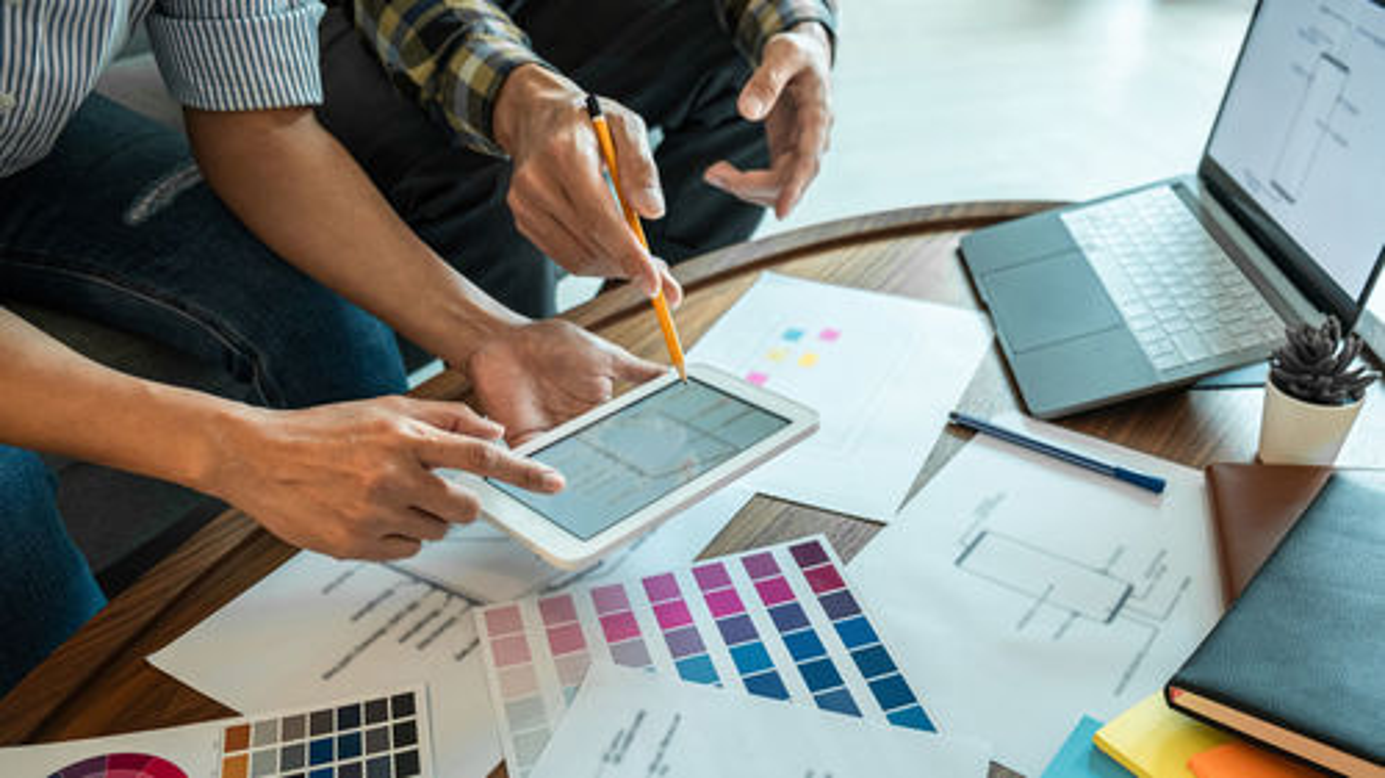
Query: From this vantage point, how far off is the paper with text at pixel (400, 624) (cm)? Return JSON.
Result: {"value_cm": 75}
Query: Distance of the yellow pencil from the lens (cm)? Return JSON.
Result: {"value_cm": 87}
Query: Estimate the distance between the camera and the color swatch card at pixel (699, 643). (in cm) Return JSON.
Result: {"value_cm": 72}
Query: How far back from the lens is the laptop keyboard (cm)? Return JSON.
Result: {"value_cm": 92}
Query: Depth to the yellow sticky note at pixel (1156, 740), please. (in cm) Return JSON.
Result: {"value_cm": 65}
Query: Can you tell how far point (702, 317) is from the camera (cm)? Return JSON.
Result: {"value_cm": 98}
